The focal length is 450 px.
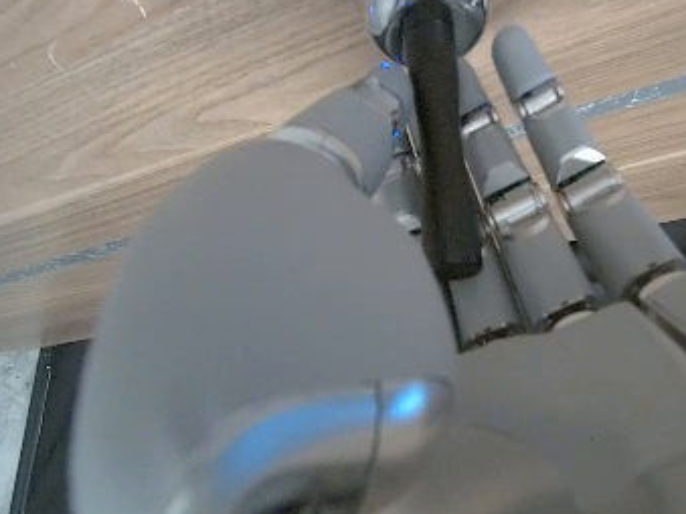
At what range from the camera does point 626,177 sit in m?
0.337

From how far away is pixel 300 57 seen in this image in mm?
225

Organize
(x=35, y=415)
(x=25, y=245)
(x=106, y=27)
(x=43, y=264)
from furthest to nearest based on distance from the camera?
(x=35, y=415) > (x=43, y=264) > (x=25, y=245) > (x=106, y=27)

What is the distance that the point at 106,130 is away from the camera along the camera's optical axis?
0.934 feet

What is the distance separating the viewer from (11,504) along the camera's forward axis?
0.880 m

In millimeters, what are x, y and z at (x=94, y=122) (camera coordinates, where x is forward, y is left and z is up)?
(277, 131, 69)

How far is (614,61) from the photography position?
21.6 cm

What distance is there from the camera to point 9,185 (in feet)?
1.122

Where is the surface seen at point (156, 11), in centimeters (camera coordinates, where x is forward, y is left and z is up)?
(20.3, 7.4, 9.4)

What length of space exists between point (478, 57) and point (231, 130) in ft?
0.491

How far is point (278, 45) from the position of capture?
8.58 inches

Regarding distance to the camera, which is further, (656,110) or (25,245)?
(25,245)

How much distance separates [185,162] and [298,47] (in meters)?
0.130

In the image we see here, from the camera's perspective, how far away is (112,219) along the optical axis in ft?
1.299

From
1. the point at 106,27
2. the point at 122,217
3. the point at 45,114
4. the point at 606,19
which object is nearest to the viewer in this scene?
the point at 606,19

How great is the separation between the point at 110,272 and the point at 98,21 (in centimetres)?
35.3

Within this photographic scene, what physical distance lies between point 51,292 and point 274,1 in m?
0.491

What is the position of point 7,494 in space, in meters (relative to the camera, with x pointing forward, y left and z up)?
(0.889, 0.533, -0.357)

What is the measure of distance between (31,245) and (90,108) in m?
0.228

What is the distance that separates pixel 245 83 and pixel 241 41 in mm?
28

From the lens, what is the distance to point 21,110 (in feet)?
0.879

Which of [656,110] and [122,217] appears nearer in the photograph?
[656,110]

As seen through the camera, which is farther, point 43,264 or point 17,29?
point 43,264
